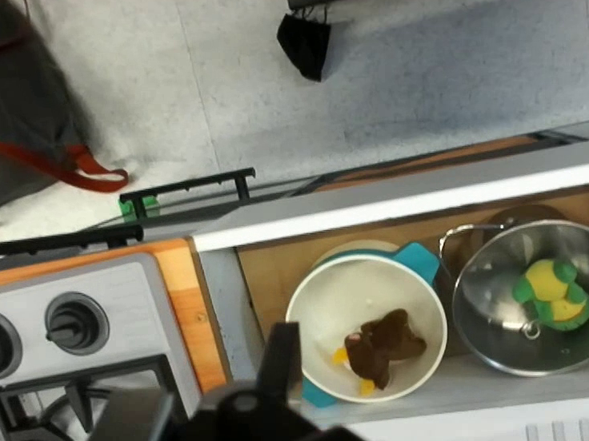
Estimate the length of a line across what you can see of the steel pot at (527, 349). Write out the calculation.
True size: about 12.0 cm
Opposite edges: (533, 221), (544, 374)
Size in pixels = sqrt((544 - 533)^2 + (374 - 221)^2) = 153 px
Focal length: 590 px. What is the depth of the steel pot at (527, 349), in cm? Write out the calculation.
Depth = focal length * true size / size in pixels = 590 * 12.0 / 153 = 46.3 cm
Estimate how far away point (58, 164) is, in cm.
98.5
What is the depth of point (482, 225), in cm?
48.3
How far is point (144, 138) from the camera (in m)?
1.06
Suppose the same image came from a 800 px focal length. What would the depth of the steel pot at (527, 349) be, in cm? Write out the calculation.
Depth = focal length * true size / size in pixels = 800 * 12.0 / 153 = 62.7 cm
